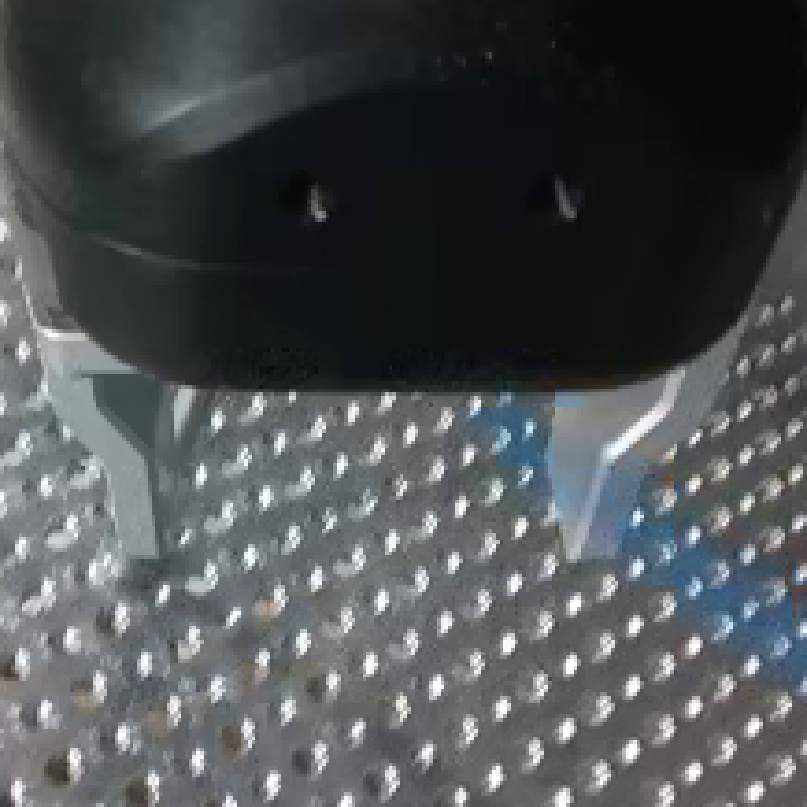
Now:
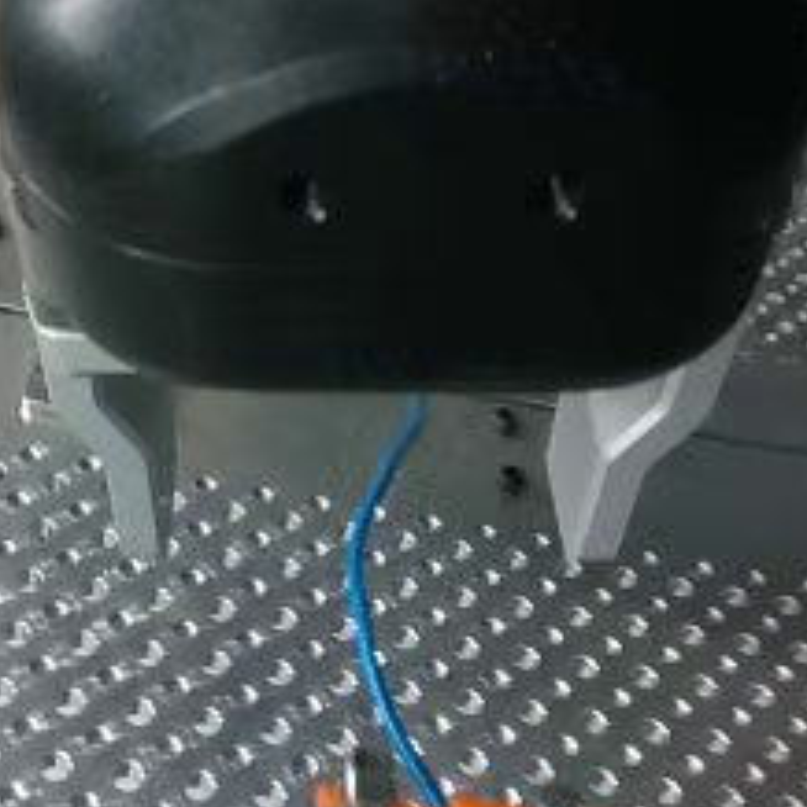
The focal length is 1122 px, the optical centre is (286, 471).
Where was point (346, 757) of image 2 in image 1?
hidden
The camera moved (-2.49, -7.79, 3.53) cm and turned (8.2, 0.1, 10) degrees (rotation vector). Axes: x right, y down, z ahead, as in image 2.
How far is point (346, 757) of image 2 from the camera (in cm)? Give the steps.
In image 1: hidden, so can't triangulate
Depth by eye: about 33.0 cm
